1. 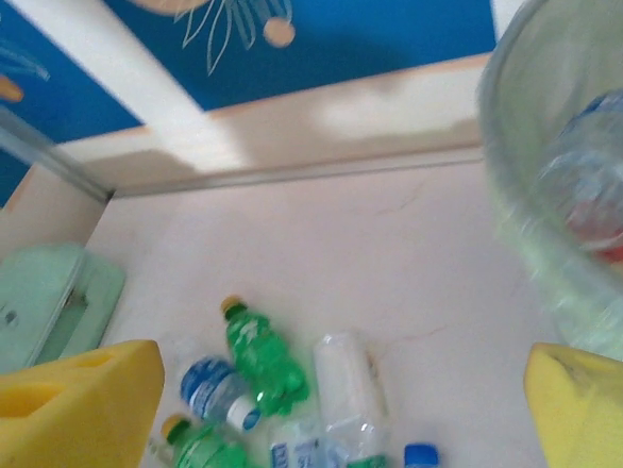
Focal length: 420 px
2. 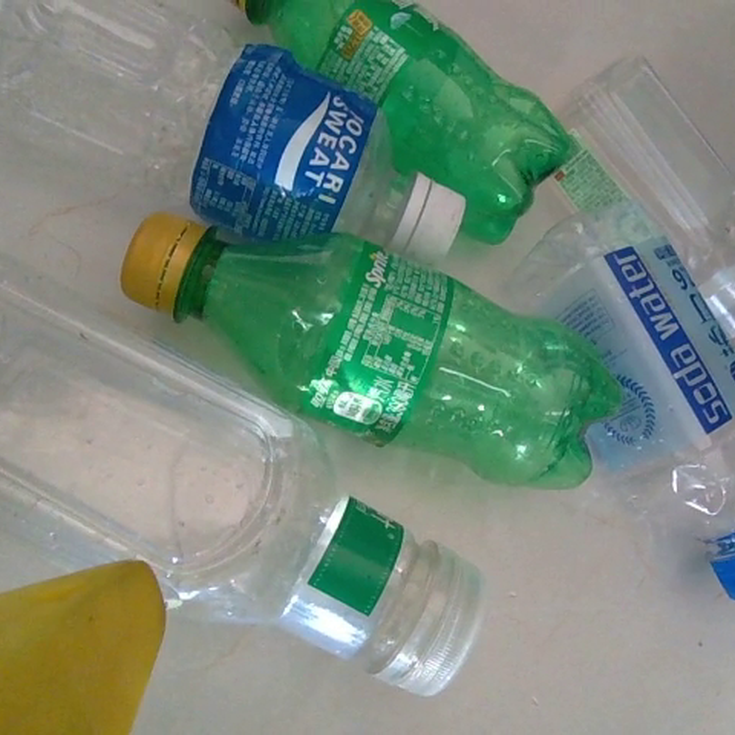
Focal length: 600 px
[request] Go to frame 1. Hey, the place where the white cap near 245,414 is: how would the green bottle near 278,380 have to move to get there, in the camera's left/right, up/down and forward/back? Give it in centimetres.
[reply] left: 3.6 cm, down: 3.9 cm, forward: 0.7 cm
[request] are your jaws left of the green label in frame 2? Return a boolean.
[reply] false
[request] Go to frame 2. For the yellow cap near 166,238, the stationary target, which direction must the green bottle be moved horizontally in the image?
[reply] left
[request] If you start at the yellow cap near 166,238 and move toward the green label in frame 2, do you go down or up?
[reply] down
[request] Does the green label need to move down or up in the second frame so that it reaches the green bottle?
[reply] up
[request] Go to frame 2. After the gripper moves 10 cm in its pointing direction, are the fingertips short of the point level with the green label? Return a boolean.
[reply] false
